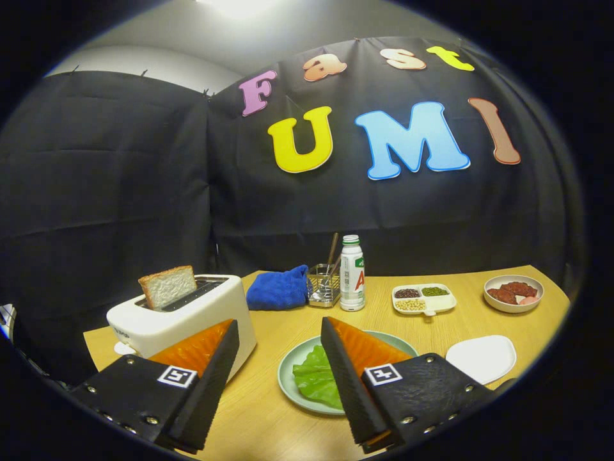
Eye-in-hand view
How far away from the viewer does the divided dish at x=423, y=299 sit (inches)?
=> 18
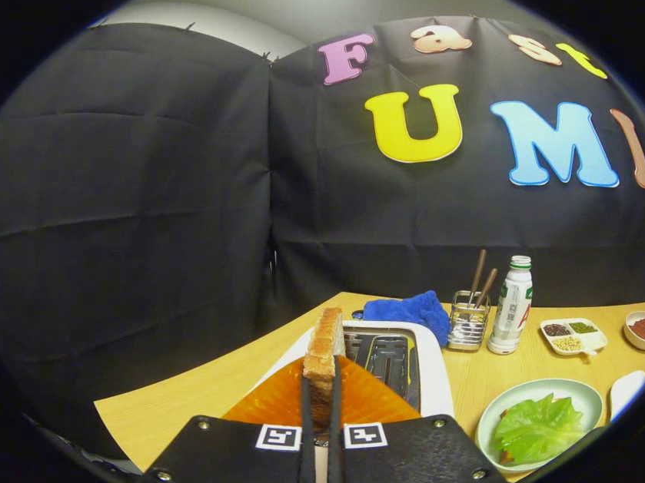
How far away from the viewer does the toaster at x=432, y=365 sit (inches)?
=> 5
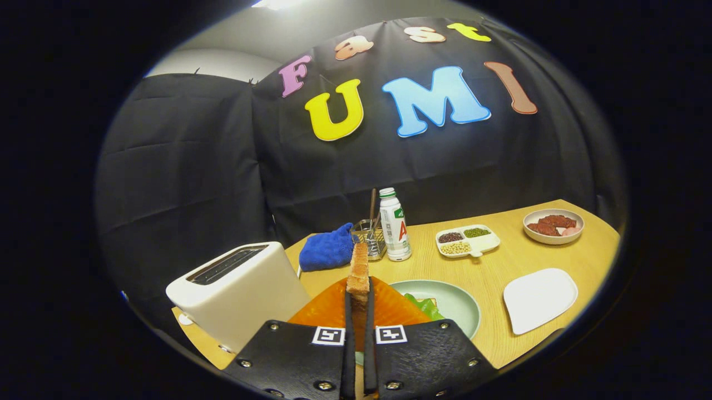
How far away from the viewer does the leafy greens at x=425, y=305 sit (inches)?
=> 8
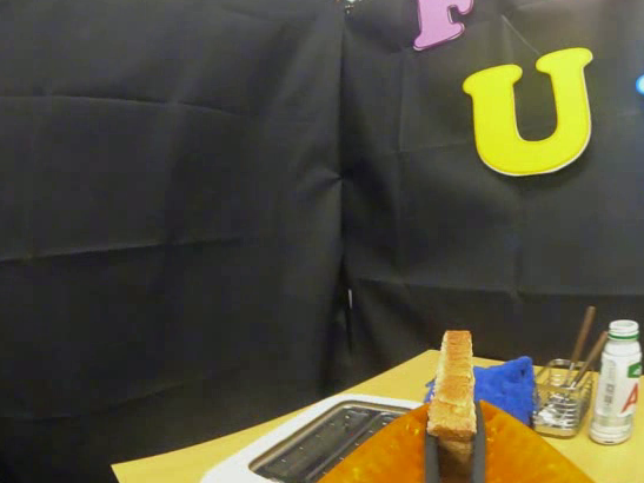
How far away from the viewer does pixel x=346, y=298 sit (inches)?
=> 47
